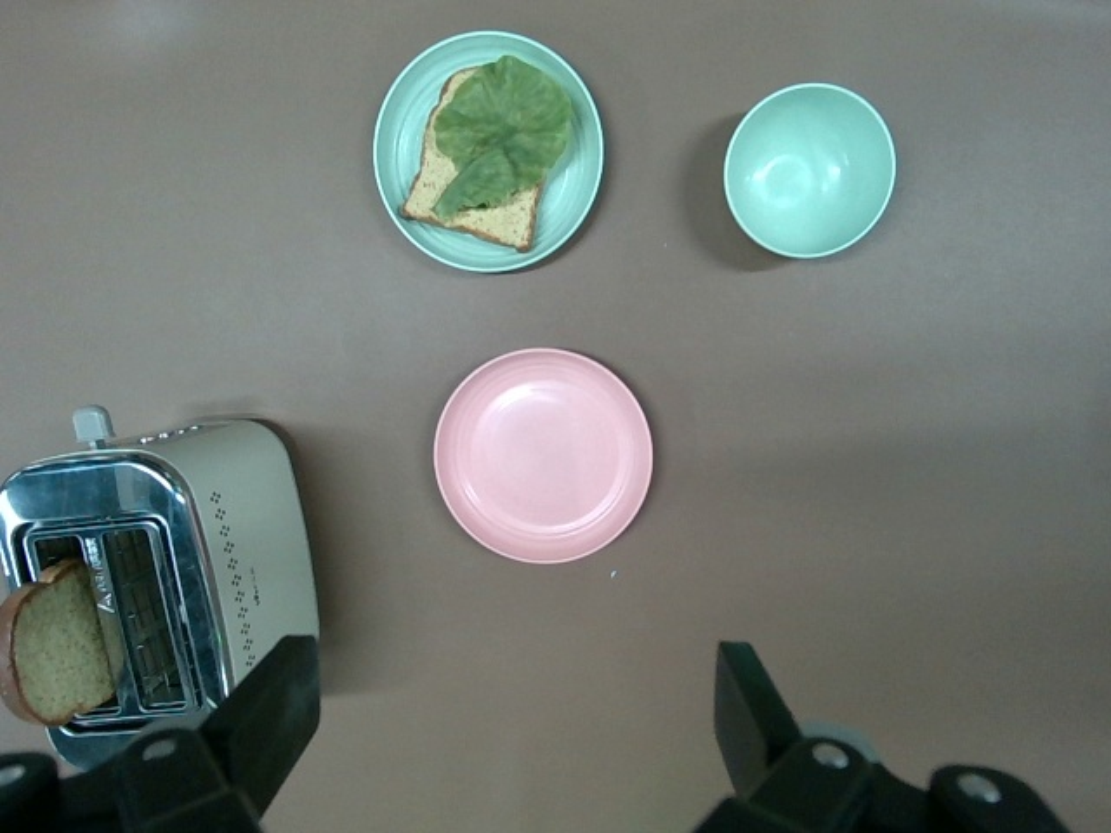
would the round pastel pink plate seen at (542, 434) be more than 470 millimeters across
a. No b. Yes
a

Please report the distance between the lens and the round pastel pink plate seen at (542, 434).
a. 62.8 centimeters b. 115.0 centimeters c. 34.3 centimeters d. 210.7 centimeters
a

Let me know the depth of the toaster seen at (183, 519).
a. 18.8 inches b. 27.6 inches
a

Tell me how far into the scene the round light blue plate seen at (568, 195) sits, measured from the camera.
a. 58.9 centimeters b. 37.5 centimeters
a

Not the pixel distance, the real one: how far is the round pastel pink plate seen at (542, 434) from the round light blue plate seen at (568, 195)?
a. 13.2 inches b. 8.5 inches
b

